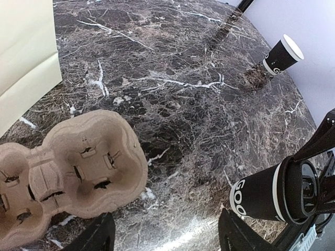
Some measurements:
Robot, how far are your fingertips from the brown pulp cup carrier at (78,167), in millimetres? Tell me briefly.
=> Approximately 144 millimetres.
